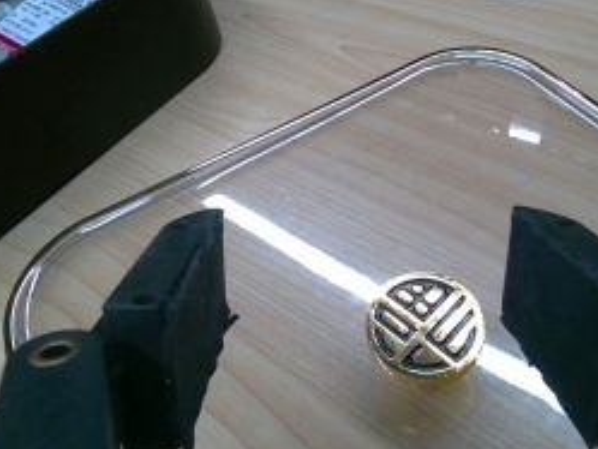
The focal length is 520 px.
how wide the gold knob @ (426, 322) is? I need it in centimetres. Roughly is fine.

The breadth of the gold knob @ (426, 322) is about 3 centimetres.

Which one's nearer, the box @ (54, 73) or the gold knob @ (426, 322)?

Comparing the box @ (54, 73) with the gold knob @ (426, 322), the nearer to the camera is the gold knob.

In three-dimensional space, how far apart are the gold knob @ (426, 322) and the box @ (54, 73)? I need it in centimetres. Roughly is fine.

Between the gold knob @ (426, 322) and the box @ (54, 73), the distance is 18 centimetres.

